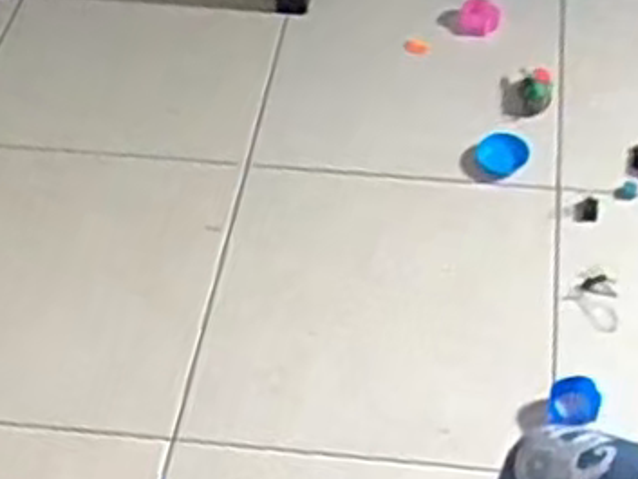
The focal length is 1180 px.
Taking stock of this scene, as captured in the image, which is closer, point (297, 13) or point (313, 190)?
point (313, 190)

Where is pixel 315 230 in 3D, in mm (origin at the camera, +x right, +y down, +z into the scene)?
(-4, -11, 1439)

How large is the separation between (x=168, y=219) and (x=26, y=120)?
43.9cm

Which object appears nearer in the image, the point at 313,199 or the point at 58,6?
the point at 313,199

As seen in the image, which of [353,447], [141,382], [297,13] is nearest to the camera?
[353,447]

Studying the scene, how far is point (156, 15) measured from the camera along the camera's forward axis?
1.771 m

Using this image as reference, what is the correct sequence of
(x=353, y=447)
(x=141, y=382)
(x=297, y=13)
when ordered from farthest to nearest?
(x=297, y=13), (x=141, y=382), (x=353, y=447)

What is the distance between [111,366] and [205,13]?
23.49 inches

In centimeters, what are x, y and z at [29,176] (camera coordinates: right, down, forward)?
(-35.6, -7.9, 148.4)

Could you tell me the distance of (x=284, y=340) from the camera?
1.324 m

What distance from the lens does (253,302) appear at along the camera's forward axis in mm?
1353

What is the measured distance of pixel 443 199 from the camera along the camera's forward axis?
4.885 ft

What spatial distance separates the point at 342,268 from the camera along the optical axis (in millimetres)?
1405

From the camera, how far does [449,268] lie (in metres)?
1.409

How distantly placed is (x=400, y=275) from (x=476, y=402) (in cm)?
18.2

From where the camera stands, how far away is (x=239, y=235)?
1435mm

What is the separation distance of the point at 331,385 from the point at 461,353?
0.150 m

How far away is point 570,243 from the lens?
145.4 centimetres

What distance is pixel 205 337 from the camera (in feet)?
4.336

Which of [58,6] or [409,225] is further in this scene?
[58,6]

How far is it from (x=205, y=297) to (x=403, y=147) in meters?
0.503

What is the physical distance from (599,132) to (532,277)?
400mm

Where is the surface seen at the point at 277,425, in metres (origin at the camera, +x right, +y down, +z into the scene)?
(-0.044, 0.199, 1.292)
